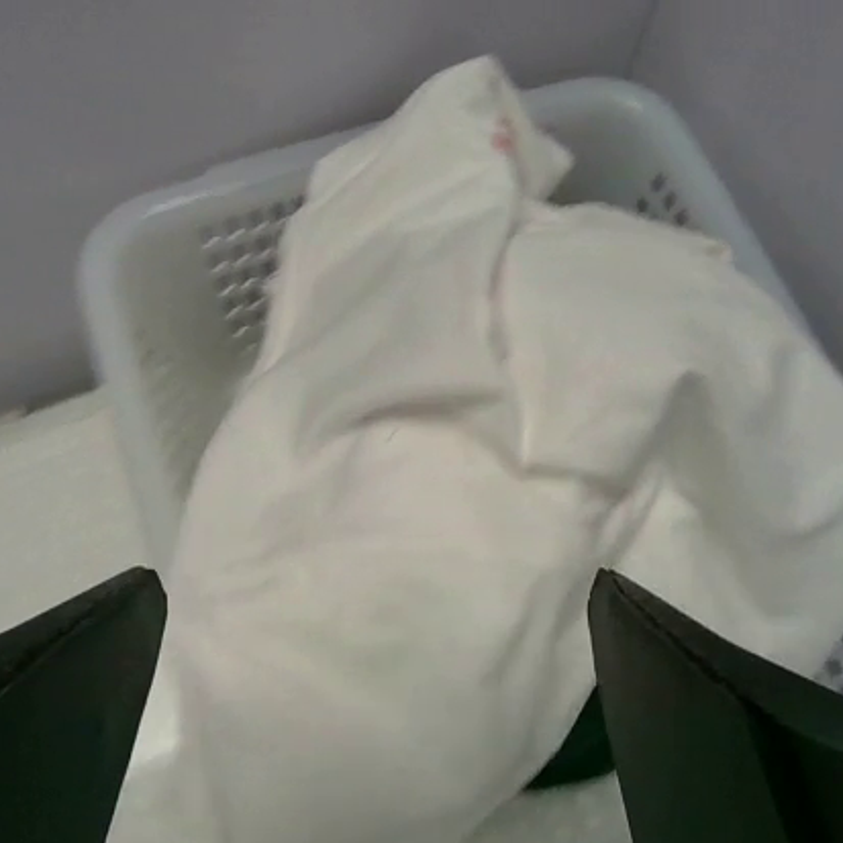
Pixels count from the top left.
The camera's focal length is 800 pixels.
**how far forward along the tool axis is the white cloth at [511, 392] relative to the finger tips
Answer in a sentence.**
The gripper's remaining advance to be level with the white cloth at [511, 392] is 9.2 centimetres.

**Does the white cloth at [511, 392] sit on the left-hand side of the gripper in this picture?**
no

